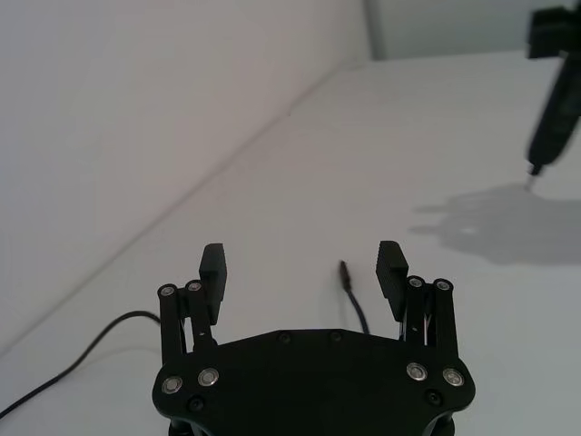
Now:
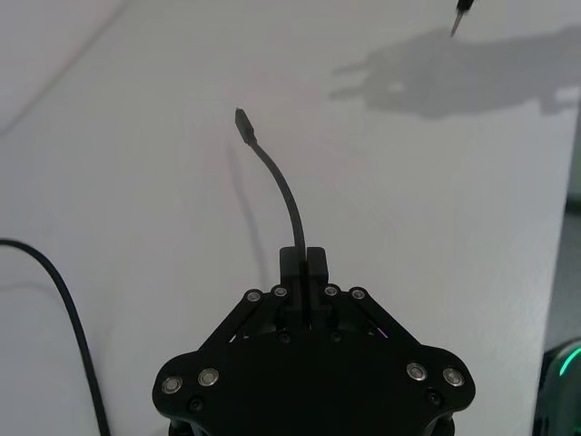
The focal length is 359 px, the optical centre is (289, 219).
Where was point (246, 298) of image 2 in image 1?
hidden
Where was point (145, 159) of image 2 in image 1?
[250, 267]
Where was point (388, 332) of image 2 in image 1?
on the gripper
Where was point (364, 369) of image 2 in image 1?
on the gripper
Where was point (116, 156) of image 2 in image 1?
[228, 262]
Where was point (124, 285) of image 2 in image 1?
hidden
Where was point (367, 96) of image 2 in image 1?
[443, 235]
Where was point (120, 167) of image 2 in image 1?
[230, 271]
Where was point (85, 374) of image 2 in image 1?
out of view
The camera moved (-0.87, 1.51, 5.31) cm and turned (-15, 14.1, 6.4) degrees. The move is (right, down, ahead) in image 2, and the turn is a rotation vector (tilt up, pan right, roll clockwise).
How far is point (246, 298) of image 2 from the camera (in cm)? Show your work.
Match in image 1: hidden, so can't triangulate
Depth by eye ≈ 14.6 cm
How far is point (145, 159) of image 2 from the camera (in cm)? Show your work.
Match in image 1: (250, 267)
Lens distortion: small
Corrected for the turn = (250, 267) rotated by (15, -14.1, -6.4) degrees = (157, 182)
Parallax in y = 182 - 159 = 23 px
Pixels from centre = 182 - 219 = -37 px
Depth = (focal length * move down - pixels from centre * move ahead) / parallax = (359 * 1.51 - (-37) * 5.31) / 23 = (542.09 - (-196.47)) / 23 = 738.56 / 23 = 32.1 cm
